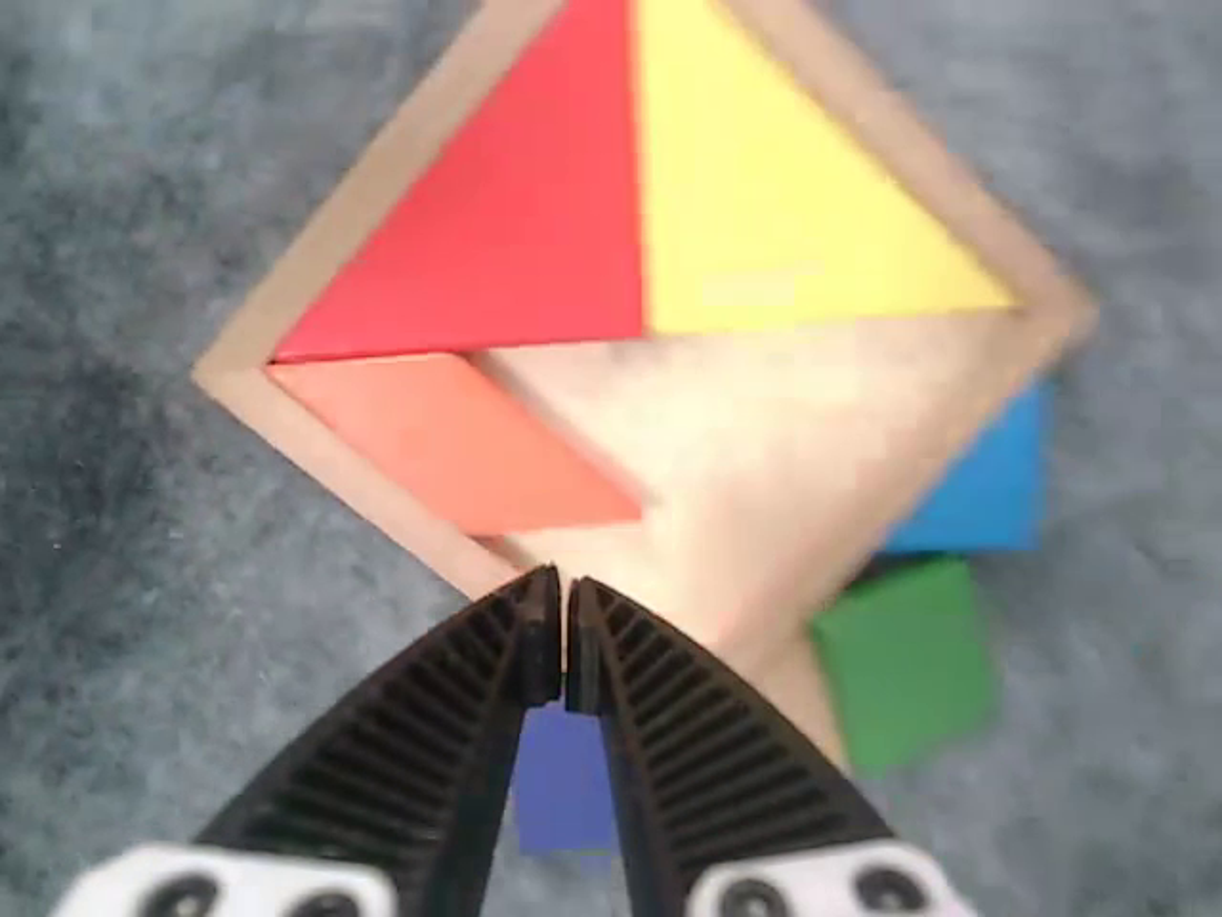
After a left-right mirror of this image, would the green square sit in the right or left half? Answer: left
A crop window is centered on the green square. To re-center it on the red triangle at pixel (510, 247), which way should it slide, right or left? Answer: left
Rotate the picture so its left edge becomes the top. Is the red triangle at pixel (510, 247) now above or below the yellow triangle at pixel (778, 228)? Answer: above
